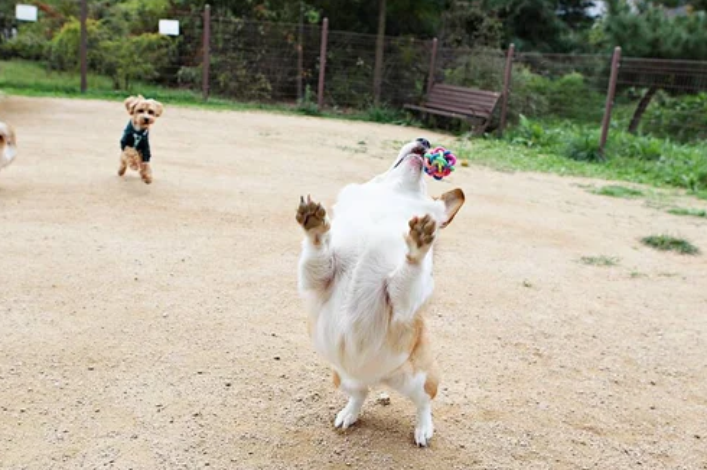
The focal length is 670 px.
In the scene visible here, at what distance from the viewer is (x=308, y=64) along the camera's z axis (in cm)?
1744

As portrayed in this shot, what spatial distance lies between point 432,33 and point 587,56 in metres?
6.10

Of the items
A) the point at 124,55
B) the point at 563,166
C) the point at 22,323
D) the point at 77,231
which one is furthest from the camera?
the point at 124,55

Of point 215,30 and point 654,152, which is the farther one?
point 215,30

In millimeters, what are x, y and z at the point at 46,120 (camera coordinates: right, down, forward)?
(-4838, -1809, 10418)

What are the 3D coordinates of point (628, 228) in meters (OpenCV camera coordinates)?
(2.77, -0.06, 6.79)

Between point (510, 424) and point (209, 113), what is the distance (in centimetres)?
1226

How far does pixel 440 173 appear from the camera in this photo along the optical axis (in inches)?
89.0

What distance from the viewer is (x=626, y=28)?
1627 centimetres

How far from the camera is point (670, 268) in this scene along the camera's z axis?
5.49 meters

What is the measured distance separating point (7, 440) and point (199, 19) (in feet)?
53.4

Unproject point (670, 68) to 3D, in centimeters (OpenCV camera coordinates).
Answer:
(573, -301, 1231)

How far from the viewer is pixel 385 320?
2196 mm

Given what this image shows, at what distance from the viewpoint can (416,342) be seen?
2.43m

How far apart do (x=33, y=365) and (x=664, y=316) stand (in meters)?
3.75

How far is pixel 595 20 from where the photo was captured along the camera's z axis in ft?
85.0

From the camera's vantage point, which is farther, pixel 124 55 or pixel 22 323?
pixel 124 55

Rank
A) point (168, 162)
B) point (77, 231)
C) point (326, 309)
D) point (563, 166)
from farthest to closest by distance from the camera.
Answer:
point (563, 166), point (168, 162), point (77, 231), point (326, 309)

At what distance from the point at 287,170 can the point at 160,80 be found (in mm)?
10513

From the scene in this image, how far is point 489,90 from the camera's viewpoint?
16.0 metres

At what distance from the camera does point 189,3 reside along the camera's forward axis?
18.1m

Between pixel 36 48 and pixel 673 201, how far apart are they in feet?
51.8

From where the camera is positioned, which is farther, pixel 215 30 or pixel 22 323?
pixel 215 30
